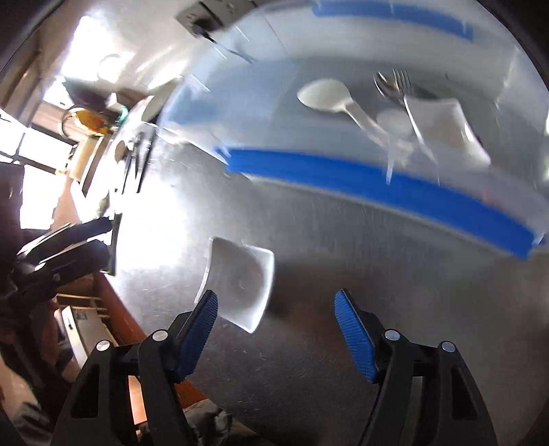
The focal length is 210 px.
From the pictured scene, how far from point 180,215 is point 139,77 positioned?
70.8 cm

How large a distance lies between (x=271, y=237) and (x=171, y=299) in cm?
17.5

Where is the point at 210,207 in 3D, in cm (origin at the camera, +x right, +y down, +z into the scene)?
(-8.3, -3.6, 26.6)

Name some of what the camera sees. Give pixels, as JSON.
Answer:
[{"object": "dish", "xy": [240, 281]}, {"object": "spoon", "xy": [329, 96]}]

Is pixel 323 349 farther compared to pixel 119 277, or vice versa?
pixel 119 277

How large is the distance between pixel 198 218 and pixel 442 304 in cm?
29.8

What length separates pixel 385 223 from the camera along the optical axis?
0.179 meters

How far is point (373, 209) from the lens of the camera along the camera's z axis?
18.6 centimetres

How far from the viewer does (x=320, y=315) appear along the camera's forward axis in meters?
0.188

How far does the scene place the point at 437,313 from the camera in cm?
14.0

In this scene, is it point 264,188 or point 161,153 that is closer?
point 264,188

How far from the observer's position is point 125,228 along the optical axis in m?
0.365

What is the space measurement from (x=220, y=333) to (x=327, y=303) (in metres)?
0.133

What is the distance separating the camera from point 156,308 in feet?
0.921

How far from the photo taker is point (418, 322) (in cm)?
14.7

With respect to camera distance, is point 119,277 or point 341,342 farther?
point 119,277

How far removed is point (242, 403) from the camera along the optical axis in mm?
198

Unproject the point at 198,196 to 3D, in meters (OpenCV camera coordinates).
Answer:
(-0.105, -0.054, 0.279)
